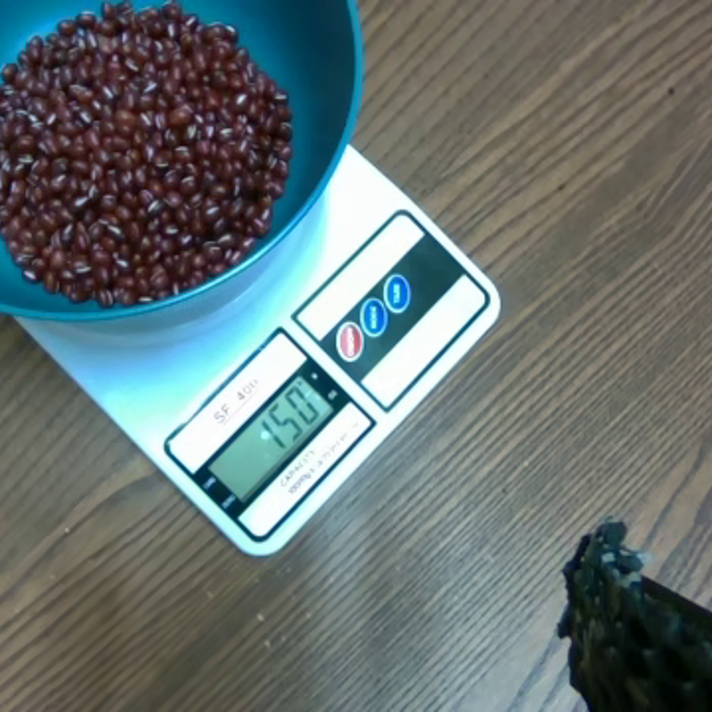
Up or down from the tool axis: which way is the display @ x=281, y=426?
For pointing at the display @ x=281, y=426, the required vertical shift in the tool frame is down.

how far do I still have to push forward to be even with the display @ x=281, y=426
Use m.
0.149 m or so.

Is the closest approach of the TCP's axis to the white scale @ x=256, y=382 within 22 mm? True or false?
False.

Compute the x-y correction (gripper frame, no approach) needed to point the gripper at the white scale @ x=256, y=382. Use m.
Shift 0.005 m to the left and 0.050 m down.

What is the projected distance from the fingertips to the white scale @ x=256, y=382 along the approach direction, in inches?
Close to 6.2 in.

